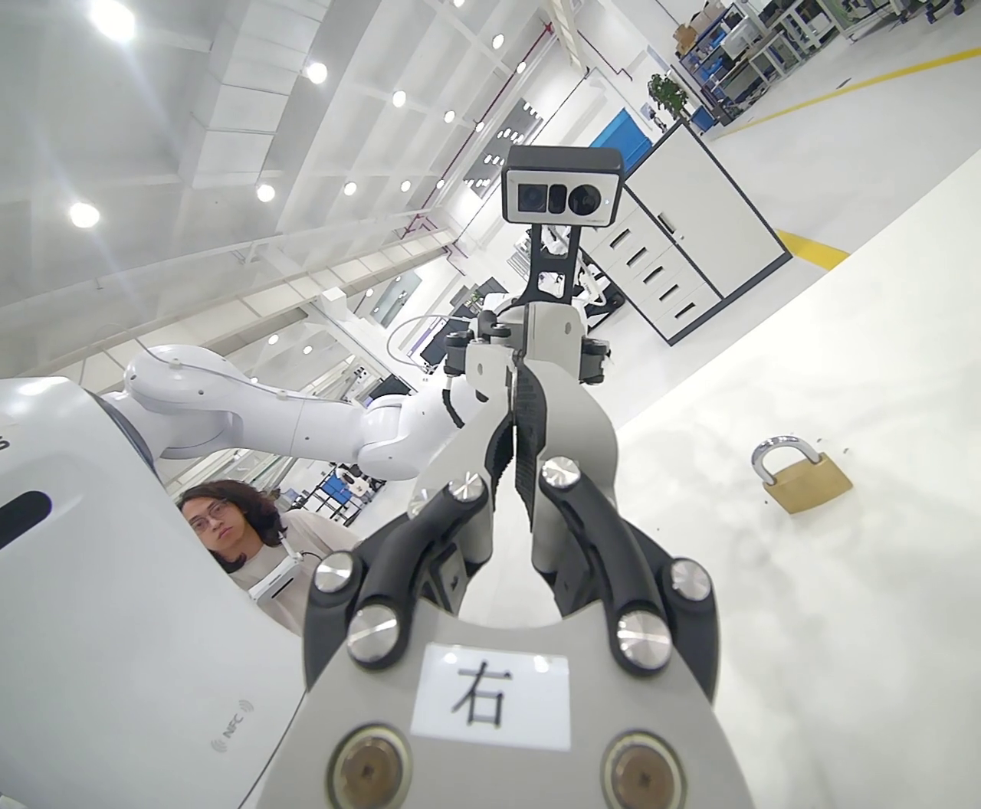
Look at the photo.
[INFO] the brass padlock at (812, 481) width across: 4 cm.
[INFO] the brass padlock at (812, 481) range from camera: 23 cm.
